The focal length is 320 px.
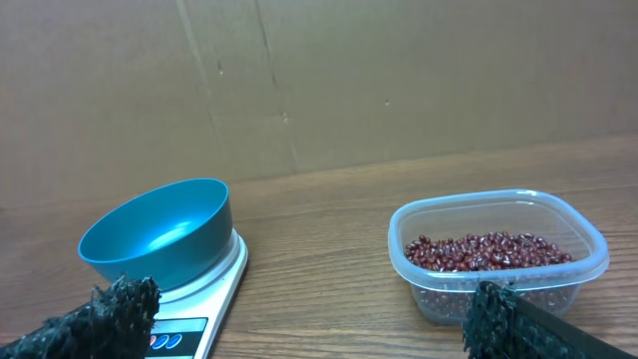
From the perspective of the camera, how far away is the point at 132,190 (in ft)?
2.434

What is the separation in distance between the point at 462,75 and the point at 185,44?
1.588 feet

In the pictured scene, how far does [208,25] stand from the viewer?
56.0cm

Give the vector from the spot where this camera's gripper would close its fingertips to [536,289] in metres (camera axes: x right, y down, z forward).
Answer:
(0.156, 0.044, 0.131)

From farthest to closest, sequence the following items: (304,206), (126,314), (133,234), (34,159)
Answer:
(34,159)
(304,206)
(133,234)
(126,314)

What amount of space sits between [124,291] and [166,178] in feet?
2.267

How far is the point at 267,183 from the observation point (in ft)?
2.094

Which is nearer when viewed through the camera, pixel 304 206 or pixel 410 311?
pixel 410 311

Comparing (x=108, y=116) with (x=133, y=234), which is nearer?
(x=133, y=234)

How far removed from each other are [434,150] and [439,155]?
0.013 meters

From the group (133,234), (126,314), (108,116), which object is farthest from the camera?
(108,116)

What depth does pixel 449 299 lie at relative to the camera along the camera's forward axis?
0.252m

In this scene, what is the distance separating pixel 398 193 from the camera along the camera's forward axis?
50.5 centimetres

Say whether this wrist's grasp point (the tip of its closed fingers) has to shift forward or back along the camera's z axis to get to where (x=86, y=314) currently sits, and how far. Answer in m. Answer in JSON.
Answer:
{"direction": "back", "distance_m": 0.027}

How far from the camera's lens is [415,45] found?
1.729 ft

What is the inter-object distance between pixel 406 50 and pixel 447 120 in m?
0.142

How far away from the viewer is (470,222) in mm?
331

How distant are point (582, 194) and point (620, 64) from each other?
253mm

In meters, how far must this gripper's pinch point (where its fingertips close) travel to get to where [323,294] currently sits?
0.270

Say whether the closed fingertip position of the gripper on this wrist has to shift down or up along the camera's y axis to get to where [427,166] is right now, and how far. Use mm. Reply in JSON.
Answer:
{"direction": "up", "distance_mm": 56}

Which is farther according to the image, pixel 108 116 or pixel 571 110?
pixel 108 116

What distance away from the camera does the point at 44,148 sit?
725mm

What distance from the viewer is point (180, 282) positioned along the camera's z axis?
0.338 meters

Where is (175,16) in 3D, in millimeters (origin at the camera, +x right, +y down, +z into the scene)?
(-245, -282, 561)

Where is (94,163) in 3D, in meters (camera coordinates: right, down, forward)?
(-0.500, -0.034, 0.723)

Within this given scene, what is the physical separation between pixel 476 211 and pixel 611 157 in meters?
0.319

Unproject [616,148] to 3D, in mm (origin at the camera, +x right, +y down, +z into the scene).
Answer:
(463, -46, 495)
